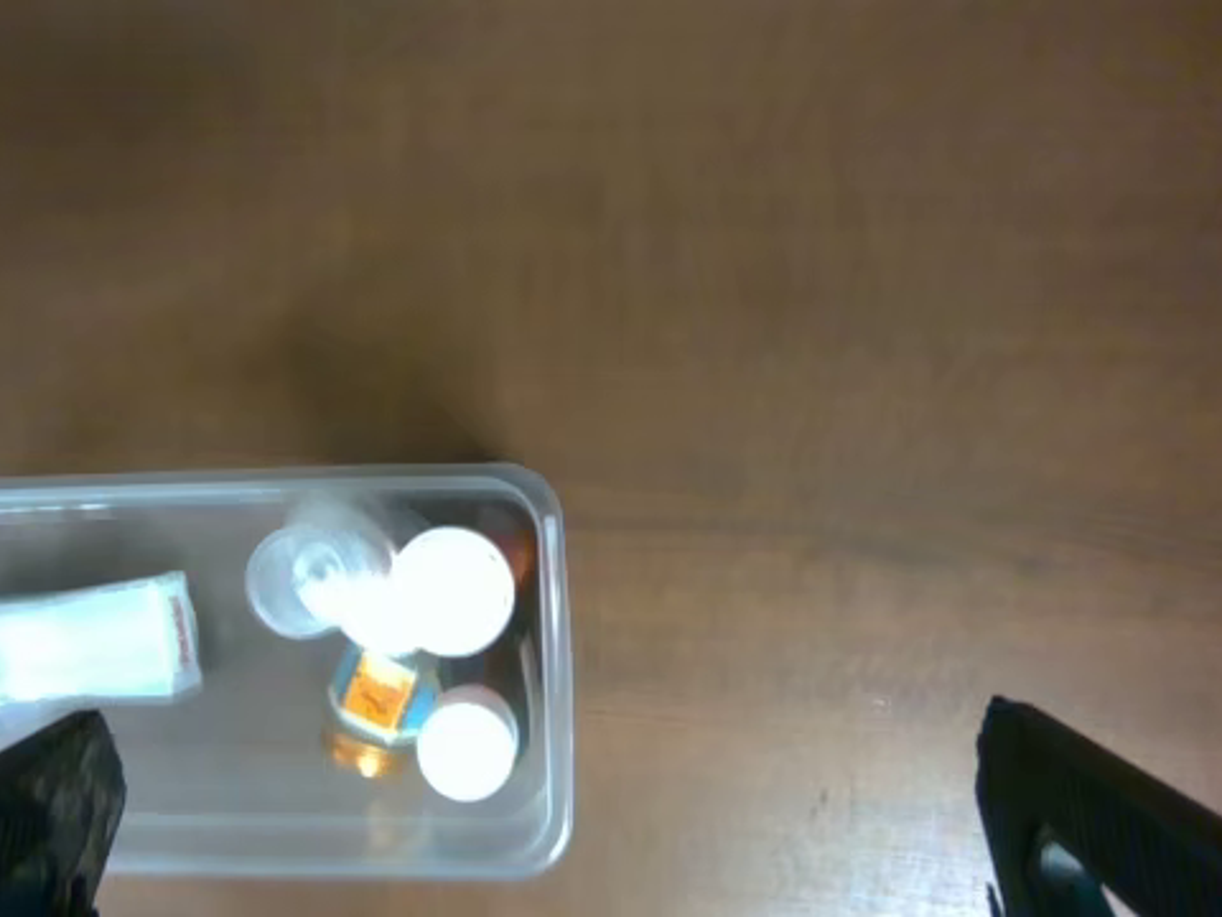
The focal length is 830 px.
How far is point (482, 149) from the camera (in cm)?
37.8
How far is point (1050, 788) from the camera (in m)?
0.079
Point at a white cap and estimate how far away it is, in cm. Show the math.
Location: (469, 727)
Edges: (444, 796), (495, 693)
Apparent span = sqrt((495 - 444)**2 + (796 - 693)**2) = 115 px
True span ~ 3.4 cm
Depth = focal length * true span / apparent span = 830 * 3.4 / 115 = 24.5 cm
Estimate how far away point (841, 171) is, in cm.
36.2
